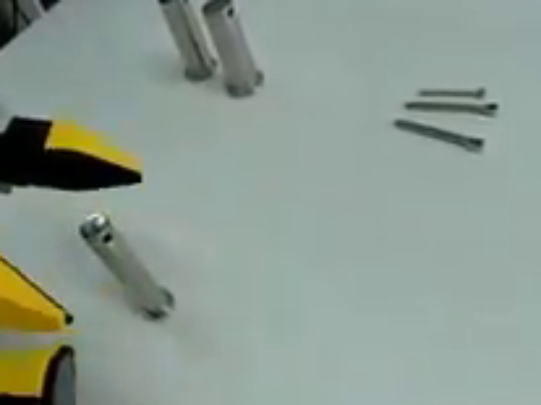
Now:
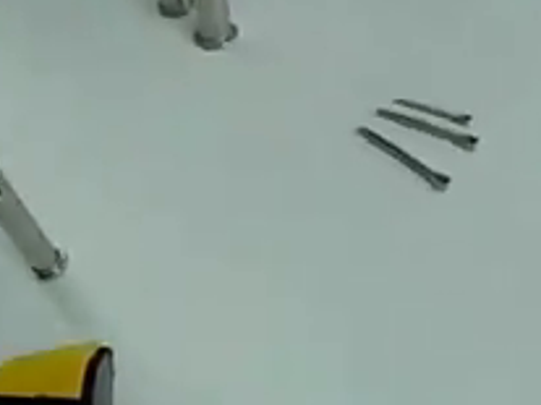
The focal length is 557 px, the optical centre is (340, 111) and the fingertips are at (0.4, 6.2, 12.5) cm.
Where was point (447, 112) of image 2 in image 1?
[464, 91]
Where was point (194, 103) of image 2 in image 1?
[246, 141]
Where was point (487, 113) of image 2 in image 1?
[498, 86]
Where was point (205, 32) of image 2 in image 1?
[236, 82]
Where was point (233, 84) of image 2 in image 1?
[275, 118]
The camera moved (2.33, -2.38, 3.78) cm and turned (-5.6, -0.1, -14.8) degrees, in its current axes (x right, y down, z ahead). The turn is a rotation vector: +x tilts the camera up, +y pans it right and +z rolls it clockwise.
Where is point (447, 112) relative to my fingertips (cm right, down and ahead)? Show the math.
Match in image 1: (464, 91)
Lens distortion: small
With the camera's turn undone = (464, 91) rotated by (5.6, 0.1, 14.8) degrees = (474, 70)
Shift in y = 70 − 112 = -42 px
Pixels from centre = 70 − 111 = -41 px
Depth = (focal length × move down − pixels from centre × move ahead) / shift = (557 × (-2.38) − (-41) × 3.78) / (-42) = (-1325.66 − (-154.98)) / (-42) = -1170.68 / (-42) = 27.9 cm
Right of the camera = (x − centre x) × depth / focal length = (447 − 340) × 27.9 / 557 = 5.4 cm
Down from the camera = (y − centre y) × depth / focal length = (112 − 111) × 27.9 / 557 = 0.1 cm
Offset = (right, down, depth) − fingertips = (5.4, 0.1, 27.9) − (0.4, 6.2, 12.5) = (5.0, -6.1, 15.4) cm
Would the fingertips close on that exact spot? no
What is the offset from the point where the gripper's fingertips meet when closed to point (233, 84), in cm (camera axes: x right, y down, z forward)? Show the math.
Match in image 1: (275, 118)
Lens distortion: small
With the camera's turn undone = (275, 118) rotated by (5.6, 0.1, 14.8) degrees = (283, 47)
Shift in x = 283 − 233 = 50 px
Pixels from centre = 283 − 340 = -57 px
Depth = (focal length × move right − pixels from centre × move ahead) / shift = (557 × 2.33 − (-57) × 3.78) / 50 = (1297.81 − (-215.46)) / 50 = 1513.27 / 50 = 30.3 cm
Right of the camera = (x − centre x) × depth / focal length = (233 − 340) × 30.3 / 557 = -5.8 cm
Down from the camera = (y − centre y) × depth / focal length = (84 − 111) × 30.3 / 557 = -1.5 cm
Offset = (right, down, depth) − fingertips = (-5.8, -1.5, 30.3) − (0.4, 6.2, 12.5) = (-6.2, -7.7, 17.8) cm
Would the fingertips close on that exact spot? no
